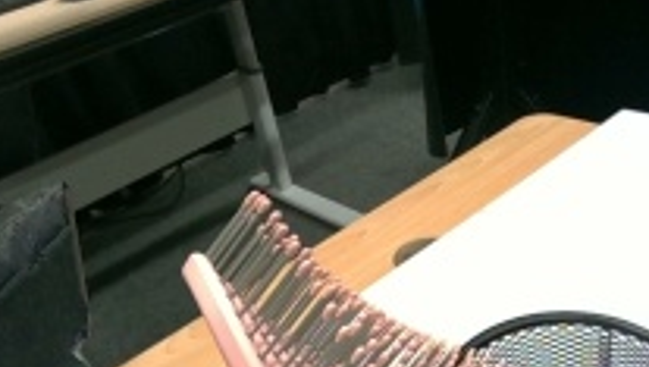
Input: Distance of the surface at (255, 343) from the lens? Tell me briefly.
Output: Maybe 0.14 m.
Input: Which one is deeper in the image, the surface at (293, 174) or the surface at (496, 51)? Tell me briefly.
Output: The surface at (293, 174) lies farther out.
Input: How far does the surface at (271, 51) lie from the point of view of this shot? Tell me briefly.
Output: Around 2.32 m.
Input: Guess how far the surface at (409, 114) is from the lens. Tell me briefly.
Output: 2.24 m from the camera.
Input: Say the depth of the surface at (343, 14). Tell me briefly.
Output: The camera is 2.43 m from the surface at (343, 14).
